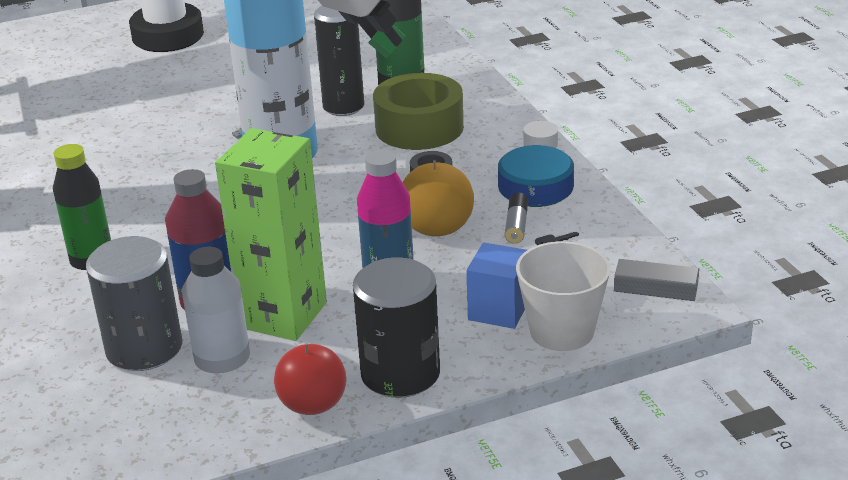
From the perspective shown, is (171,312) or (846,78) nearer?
(171,312)

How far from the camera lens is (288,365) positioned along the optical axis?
117.6cm

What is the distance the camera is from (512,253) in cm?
129.8

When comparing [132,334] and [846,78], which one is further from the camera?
[846,78]

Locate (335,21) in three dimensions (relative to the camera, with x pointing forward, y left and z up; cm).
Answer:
(159.8, 10.6, 26.1)

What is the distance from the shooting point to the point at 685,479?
1993 millimetres

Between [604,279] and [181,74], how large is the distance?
2.593ft

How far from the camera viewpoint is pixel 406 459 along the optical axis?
205.5 cm

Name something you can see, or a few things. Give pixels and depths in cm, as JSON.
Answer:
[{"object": "bottle", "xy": [384, 210], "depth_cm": 128.6}, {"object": "block", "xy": [656, 279], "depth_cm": 131.7}]

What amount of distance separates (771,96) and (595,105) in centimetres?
39.3

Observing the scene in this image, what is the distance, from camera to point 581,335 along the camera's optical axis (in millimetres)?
1254

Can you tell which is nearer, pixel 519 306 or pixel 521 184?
pixel 519 306

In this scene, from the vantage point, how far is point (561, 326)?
124.0cm

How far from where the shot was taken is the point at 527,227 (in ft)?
4.737

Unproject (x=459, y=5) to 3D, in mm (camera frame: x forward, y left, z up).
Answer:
(3470, -92, 609)

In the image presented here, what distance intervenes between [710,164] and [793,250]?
1.103ft

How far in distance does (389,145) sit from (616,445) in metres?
0.712

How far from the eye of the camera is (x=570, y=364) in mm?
1247
